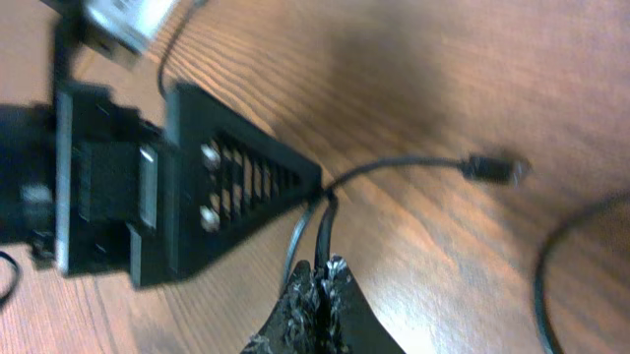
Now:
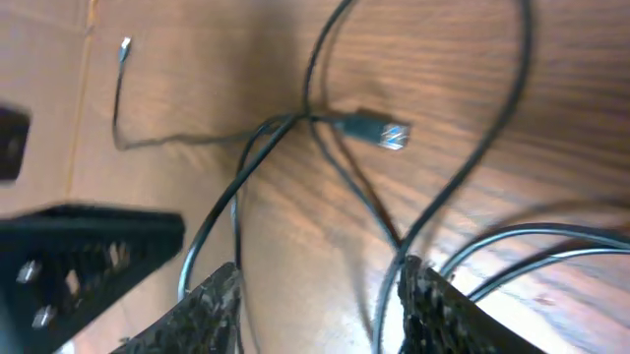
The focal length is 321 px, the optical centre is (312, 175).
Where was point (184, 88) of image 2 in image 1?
[278, 57]
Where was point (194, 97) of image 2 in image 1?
[291, 69]
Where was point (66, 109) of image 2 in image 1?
hidden
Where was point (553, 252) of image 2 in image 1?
out of view
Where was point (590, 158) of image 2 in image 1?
out of view
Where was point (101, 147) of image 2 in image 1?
[125, 85]
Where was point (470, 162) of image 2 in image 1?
out of view
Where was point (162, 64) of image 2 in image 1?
[252, 24]
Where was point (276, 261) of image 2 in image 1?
[371, 275]
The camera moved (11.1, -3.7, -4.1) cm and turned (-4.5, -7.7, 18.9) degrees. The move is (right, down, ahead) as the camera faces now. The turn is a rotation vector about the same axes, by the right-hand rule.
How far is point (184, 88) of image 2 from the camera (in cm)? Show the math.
Match in image 1: (278, 57)
Lens distortion: small
Without the rotation = (278, 57) rotated by (4.5, 7.7, -18.9) degrees = (279, 41)
Disparity in x = 279 − 184 = 95 px
Pixels from centre = 279 − 312 = -33 px
Depth = (focal length × move right − pixels from centre × move ahead) / disparity = (321 × 11.1 − (-33) × (-4.1)) / 95 = (3563.1 − 135.3) / 95 = 3427.8 / 95 = 36.1 cm
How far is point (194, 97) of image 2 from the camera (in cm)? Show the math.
Match in image 1: (291, 69)
Lens distortion: small
Without the rotation = (291, 69) rotated by (4.5, 7.7, -18.9) degrees = (295, 47)
Disparity in x = 295 − 194 = 101 px
Pixels from centre = 295 − 312 = -17 px
Depth = (focal length × move right − pixels from centre × move ahead) / disparity = (321 × 11.1 − (-17) × (-4.1)) / 101 = (3563.1 − 69.7) / 101 = 3493.4 / 101 = 34.6 cm
